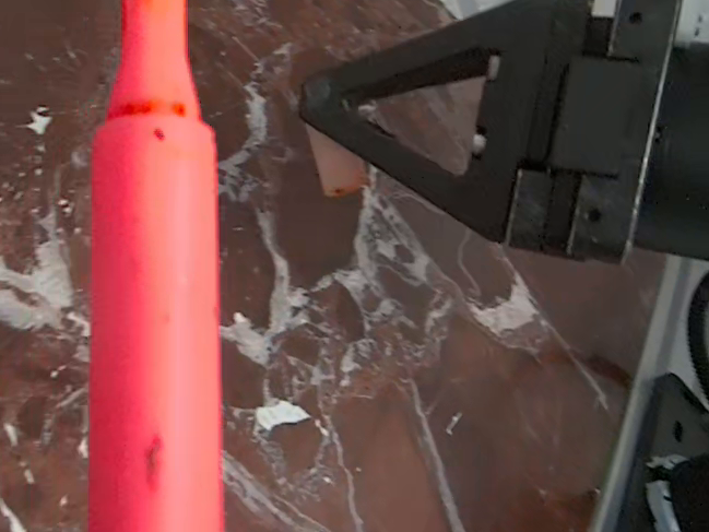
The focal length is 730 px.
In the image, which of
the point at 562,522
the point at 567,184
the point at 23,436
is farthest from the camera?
the point at 562,522

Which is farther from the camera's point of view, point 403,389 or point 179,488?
point 403,389

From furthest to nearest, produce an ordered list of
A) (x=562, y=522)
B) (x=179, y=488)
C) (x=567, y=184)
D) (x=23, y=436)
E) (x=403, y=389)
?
(x=562, y=522) → (x=403, y=389) → (x=23, y=436) → (x=567, y=184) → (x=179, y=488)

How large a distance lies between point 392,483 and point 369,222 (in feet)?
0.446

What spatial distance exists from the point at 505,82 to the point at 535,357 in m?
0.260

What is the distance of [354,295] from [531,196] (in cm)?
18.2

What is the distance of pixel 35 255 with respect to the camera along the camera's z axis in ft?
0.883

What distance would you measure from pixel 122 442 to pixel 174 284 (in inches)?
0.61

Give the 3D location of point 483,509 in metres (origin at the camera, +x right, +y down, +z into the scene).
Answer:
(0.053, 0.104, 0.375)

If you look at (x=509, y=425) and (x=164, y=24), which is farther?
(x=509, y=425)

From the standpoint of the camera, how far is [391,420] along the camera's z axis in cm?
36.2

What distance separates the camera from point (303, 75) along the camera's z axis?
0.445 m

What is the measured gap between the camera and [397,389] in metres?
0.373

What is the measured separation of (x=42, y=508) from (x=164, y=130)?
198 mm

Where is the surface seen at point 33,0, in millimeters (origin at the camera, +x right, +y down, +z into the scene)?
(-155, -121, 327)

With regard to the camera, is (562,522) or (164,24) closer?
(164,24)

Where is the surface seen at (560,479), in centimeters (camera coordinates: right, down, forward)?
(9.8, 10.0, 42.5)

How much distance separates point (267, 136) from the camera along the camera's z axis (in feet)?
1.302

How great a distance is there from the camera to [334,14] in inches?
19.84

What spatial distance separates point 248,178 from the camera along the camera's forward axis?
372mm

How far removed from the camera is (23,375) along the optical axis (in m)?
0.246

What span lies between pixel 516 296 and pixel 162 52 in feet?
1.366

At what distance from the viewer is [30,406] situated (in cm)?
24.3
